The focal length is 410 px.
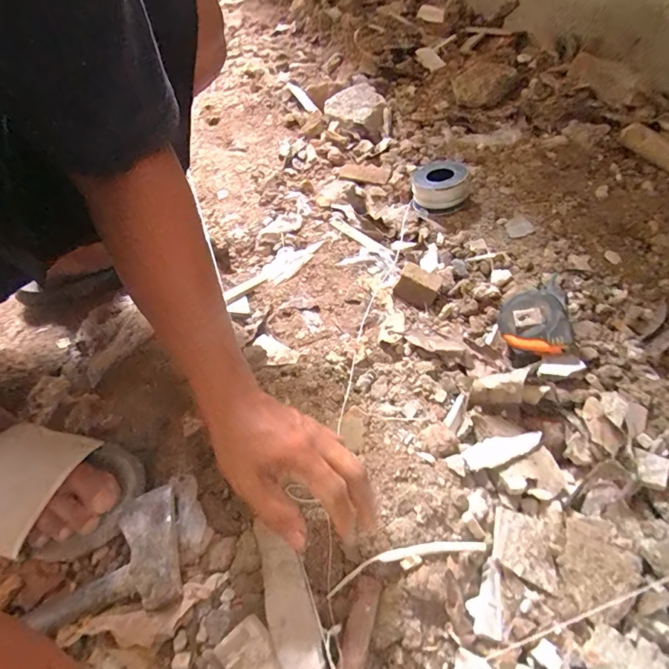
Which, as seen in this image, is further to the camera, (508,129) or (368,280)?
(508,129)

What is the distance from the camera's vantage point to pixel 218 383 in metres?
0.315

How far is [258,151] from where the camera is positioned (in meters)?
0.857

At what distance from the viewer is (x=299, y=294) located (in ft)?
1.875

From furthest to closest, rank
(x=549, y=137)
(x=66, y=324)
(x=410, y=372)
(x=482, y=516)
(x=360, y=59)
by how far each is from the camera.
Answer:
(x=360, y=59) → (x=549, y=137) → (x=66, y=324) → (x=410, y=372) → (x=482, y=516)

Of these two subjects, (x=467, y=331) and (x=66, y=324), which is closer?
(x=467, y=331)

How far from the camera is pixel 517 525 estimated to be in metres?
0.351

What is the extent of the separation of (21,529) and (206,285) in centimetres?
27.5

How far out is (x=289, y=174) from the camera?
76.6cm

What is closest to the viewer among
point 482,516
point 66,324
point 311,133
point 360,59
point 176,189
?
point 176,189

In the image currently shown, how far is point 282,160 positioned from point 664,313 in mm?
654

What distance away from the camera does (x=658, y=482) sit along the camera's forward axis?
1.247 feet

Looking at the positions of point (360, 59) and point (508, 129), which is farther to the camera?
point (360, 59)

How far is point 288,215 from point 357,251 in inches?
5.78

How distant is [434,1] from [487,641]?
5.417 ft

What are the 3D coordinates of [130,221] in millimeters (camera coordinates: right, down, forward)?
(-155, -86, 313)

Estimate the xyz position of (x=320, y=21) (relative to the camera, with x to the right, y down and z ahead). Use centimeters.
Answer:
(-4.3, -91.9, 121.2)

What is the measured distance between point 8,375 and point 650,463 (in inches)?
28.30

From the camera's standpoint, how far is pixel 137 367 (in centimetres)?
49.4

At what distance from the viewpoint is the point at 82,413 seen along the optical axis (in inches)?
17.85

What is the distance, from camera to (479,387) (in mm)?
420

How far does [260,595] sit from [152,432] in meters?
0.202

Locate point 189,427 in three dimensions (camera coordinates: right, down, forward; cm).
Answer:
(-15.9, 10.2, 45.0)
